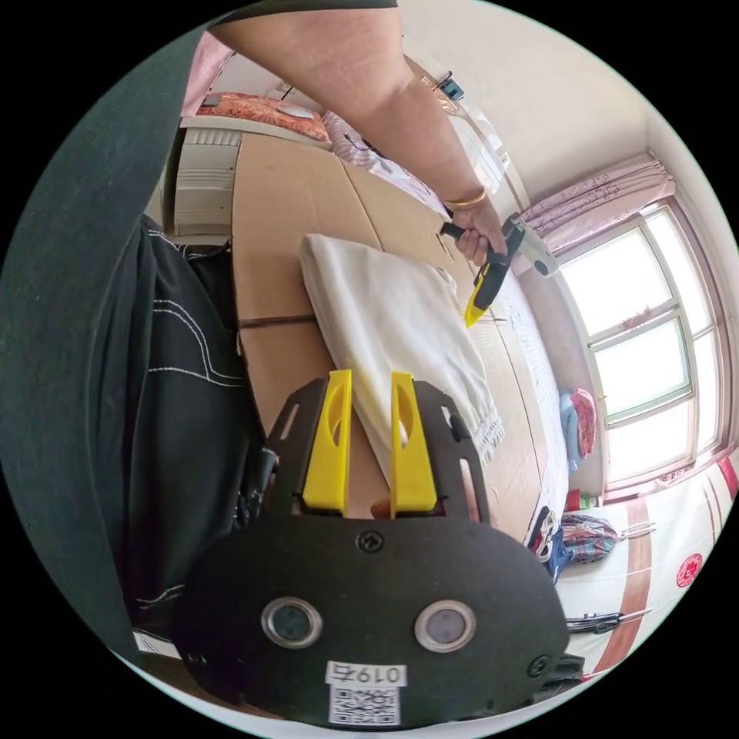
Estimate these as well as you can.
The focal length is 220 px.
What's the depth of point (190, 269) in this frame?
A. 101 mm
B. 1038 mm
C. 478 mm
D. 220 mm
D
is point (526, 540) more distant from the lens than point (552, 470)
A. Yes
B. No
B
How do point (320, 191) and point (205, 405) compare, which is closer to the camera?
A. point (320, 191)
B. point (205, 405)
B
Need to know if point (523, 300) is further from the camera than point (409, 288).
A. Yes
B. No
A
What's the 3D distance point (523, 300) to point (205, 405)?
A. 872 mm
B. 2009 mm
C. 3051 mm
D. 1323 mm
C
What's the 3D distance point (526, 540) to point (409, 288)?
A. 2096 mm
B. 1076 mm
B
